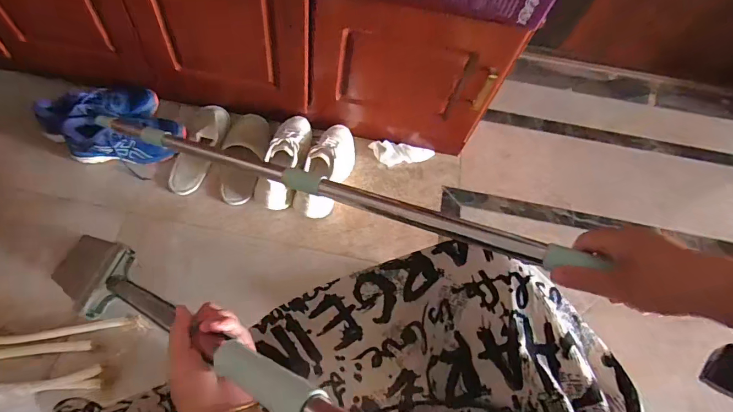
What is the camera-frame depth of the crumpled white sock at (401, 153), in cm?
110.5
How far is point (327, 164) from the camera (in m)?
0.969
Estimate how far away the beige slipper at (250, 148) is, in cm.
104.6
